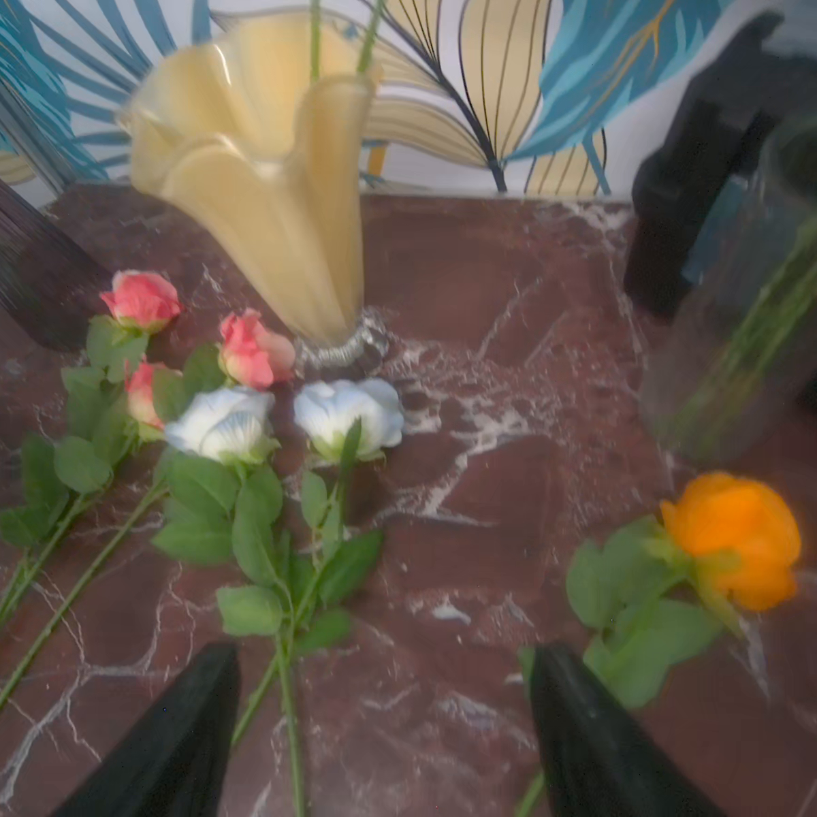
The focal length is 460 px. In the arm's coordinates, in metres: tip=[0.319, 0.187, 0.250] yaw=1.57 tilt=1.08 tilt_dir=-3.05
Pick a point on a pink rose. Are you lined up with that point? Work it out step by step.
Pink rose: at (258, 355)
Going straight down, the gripper lands at: (443, 719)
Gap right in the picture ~ -0.140 m
Gap up in the picture ~ 0.246 m
Picture right, in the arm's axes = (cos(yaw), sin(yaw)) = (cos(1.57), sin(1.57)) = (0.001, 1.000)
Picture up, in the arm's axes = (-sin(yaw), cos(yaw)) = (-1.000, 0.001)
Move = gap right * picture right + gap up * picture up = -0.140 * (0.001, 1.000) + 0.246 * (-1.000, 0.001) = (-0.246, -0.140) m
Target = tip + move = (0.319, 0.187) + (-0.246, -0.140) = (0.073, 0.047) m
Length of the move = sqrt((-0.246)**2 + (-0.140)**2) = 0.283 m
Lined up (within 0.02 m)? 0.283 >= 0.02, so no
